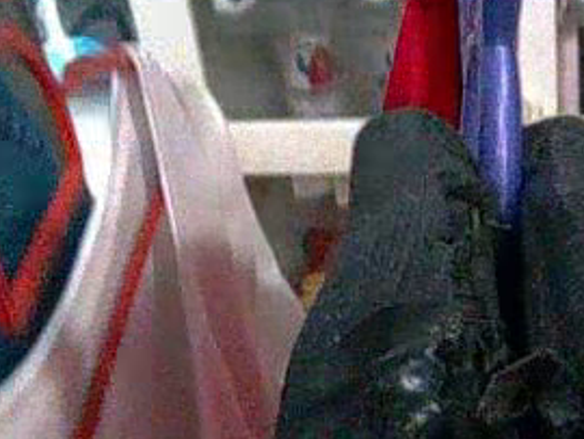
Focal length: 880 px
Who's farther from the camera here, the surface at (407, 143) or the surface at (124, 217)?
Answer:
The surface at (124, 217).
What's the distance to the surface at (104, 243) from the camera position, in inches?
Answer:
11.2 inches.
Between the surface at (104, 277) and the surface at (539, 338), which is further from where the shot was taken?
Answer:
The surface at (104, 277).
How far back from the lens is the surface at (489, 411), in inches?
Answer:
2.4 inches.
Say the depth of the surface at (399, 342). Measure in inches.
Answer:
2.5 inches.
